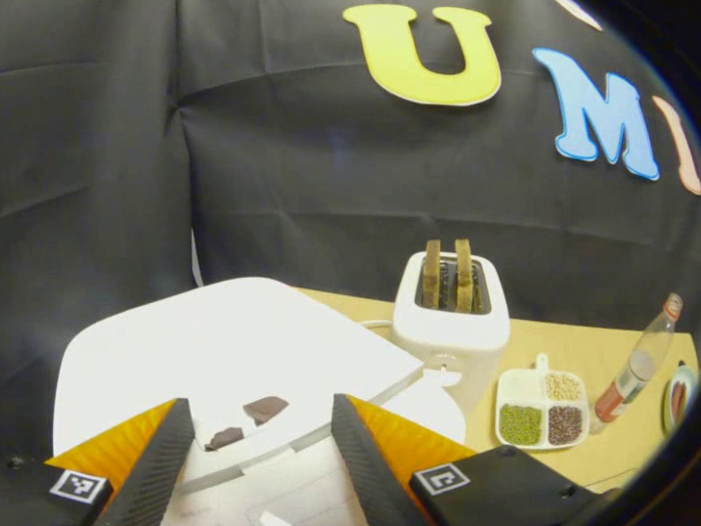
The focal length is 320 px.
(1) Pixel <274, 106> is how far from the camera in cm? Return JSON.
Solution: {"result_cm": 62.3}
(2) What's the depth to pixel <365, 98> in cm? Return JSON.
Solution: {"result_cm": 57.3}
(3) Pixel <424, 460> vs pixel <81, 109>, which is nearer the lens? Return JSON.
Solution: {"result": "pixel <424, 460>"}
(4) Any idea how far pixel <222, 182> is from pixel <81, 109> in cm? Return JSON.
Solution: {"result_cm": 43.9}
(5) Estimate the true distance between pixel <274, 106> and pixel <365, 98>. [cm] Return JSON.
Solution: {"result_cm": 21.4}
(6) In three-dimensional space, how far apart are pixel <370, 216> and pixel <30, 376> in cm? Return JSON.
Solution: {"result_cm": 94.1}
(7) From this vantage point, how far off is pixel <222, 182> in cm? Return JSON.
Solution: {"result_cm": 73.5}
